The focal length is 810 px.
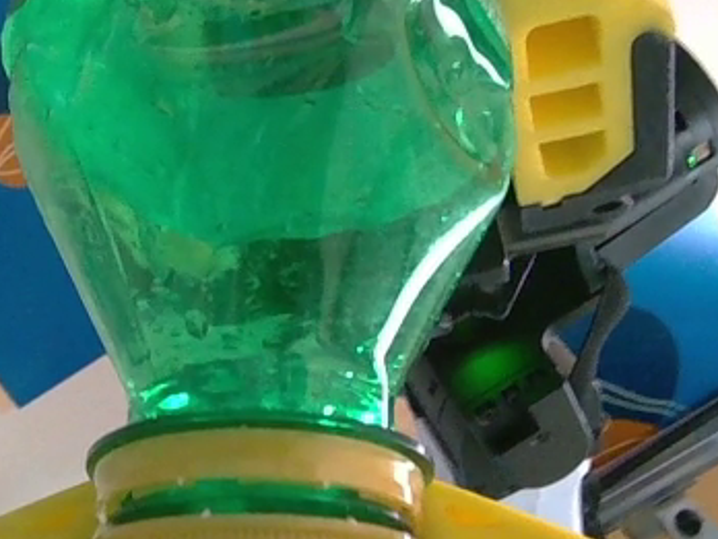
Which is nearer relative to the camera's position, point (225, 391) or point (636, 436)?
point (225, 391)

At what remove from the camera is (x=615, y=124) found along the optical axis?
131 millimetres

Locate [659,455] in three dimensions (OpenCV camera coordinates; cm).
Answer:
(28.0, 17.4, 82.1)

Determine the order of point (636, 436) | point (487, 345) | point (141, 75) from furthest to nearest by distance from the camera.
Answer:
point (636, 436), point (487, 345), point (141, 75)

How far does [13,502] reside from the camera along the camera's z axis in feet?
2.361

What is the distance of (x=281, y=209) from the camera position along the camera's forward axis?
7.5 cm

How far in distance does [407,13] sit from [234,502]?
48 millimetres

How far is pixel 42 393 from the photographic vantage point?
695 millimetres

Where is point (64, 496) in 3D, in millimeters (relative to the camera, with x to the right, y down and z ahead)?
(-31, 24, 84)

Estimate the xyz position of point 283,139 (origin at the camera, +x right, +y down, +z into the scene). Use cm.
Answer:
(-0.7, -1.2, 7.5)

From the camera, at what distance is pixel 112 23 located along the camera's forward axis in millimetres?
74

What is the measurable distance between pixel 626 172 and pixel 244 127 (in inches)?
3.37

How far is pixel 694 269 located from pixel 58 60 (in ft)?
2.567

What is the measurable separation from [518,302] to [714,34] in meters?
0.544

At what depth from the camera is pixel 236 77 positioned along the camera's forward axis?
0.074 metres

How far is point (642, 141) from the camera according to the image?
13.5cm

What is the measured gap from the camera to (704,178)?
27.3 centimetres

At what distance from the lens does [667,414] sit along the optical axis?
83.0cm

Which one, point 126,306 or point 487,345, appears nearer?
point 126,306

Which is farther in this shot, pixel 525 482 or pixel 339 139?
pixel 525 482

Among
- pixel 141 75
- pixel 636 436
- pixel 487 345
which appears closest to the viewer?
pixel 141 75

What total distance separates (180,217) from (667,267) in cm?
76.4
